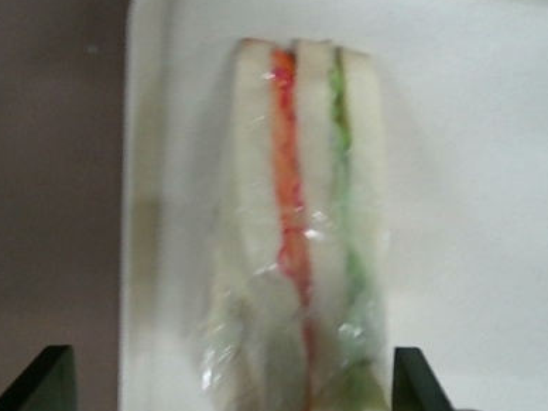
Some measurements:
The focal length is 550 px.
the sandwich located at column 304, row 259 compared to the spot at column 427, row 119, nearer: The sandwich located at column 304, row 259.
